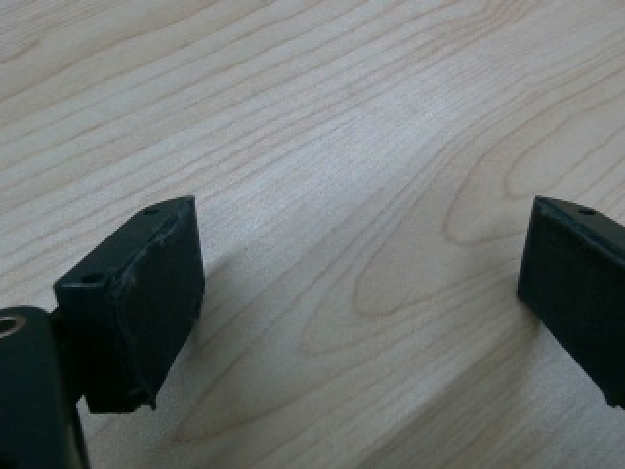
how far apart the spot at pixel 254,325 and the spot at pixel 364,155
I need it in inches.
2.1
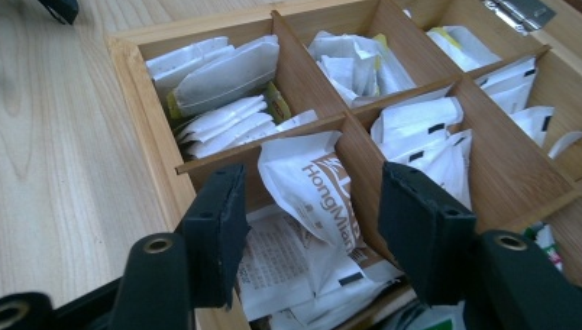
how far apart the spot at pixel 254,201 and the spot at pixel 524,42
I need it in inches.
7.2
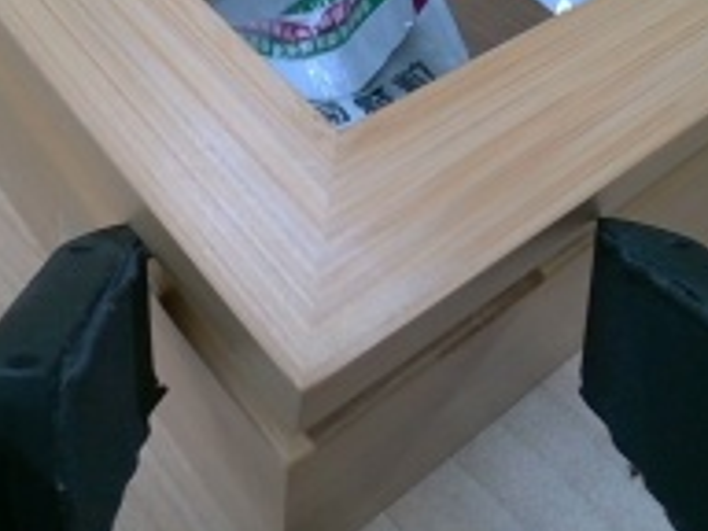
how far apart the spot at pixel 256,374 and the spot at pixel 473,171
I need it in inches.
1.2
